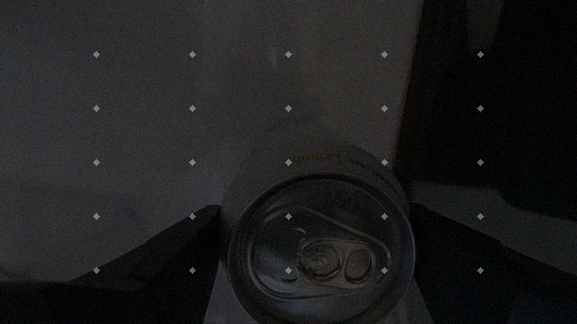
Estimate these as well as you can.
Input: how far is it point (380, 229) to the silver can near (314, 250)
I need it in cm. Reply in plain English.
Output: Straight line: 1.9 cm.
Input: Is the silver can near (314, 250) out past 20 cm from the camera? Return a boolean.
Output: False
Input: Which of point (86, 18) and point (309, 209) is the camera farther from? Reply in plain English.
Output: Point (86, 18) is farther.
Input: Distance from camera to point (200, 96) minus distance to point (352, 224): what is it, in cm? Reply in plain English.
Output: Point (200, 96) is 14.1 cm farther back.
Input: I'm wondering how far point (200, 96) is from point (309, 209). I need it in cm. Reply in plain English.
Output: Best guess: 17.0 cm.
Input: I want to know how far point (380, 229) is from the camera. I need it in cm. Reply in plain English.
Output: It's about 8.9 cm away.
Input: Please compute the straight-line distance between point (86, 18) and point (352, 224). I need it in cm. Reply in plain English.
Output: That's roughly 22.1 cm.
